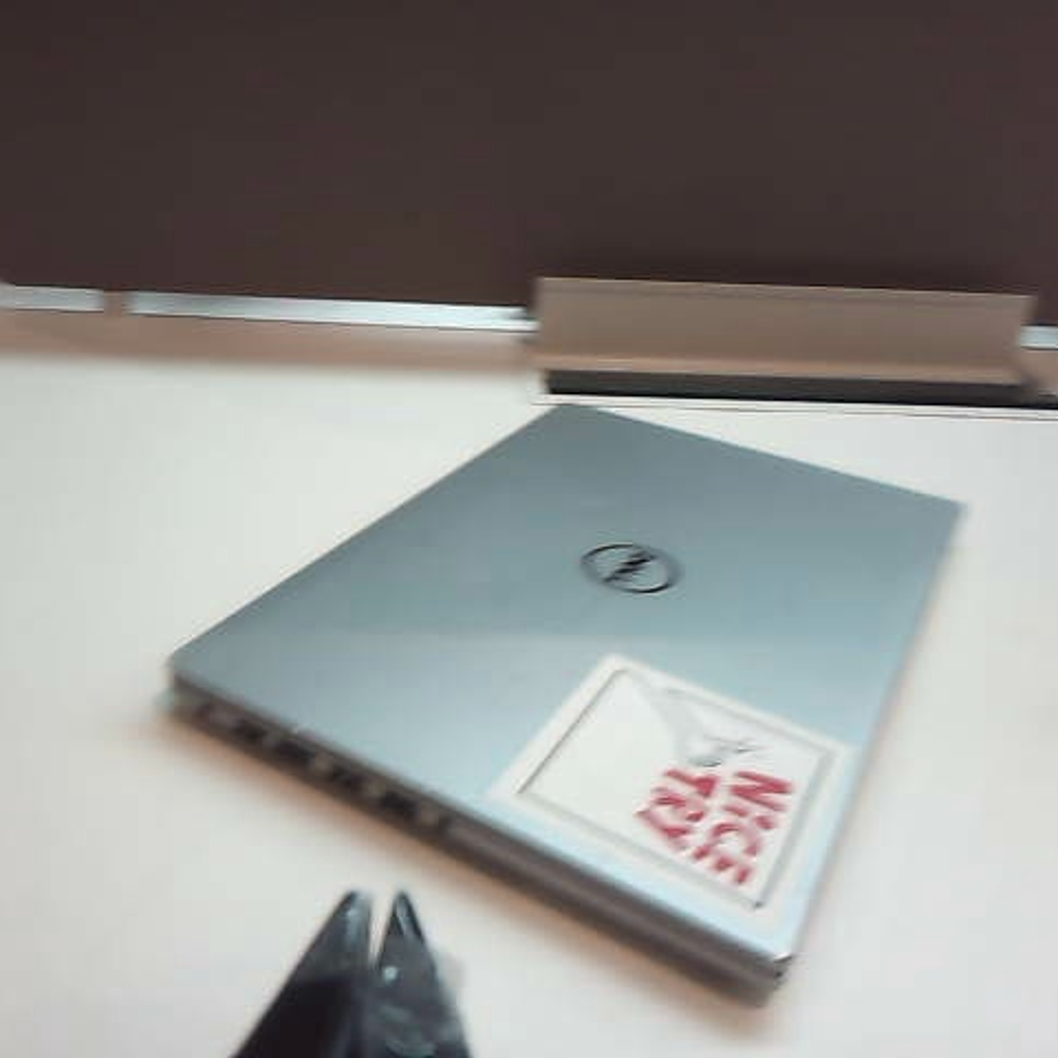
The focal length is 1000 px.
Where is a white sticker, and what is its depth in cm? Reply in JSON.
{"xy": [693, 783], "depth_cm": 31.9}
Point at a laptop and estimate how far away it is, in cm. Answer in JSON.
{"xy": [600, 666], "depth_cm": 37.2}
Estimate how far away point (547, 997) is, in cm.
27.1
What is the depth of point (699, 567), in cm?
44.3
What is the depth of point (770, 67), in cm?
70.2
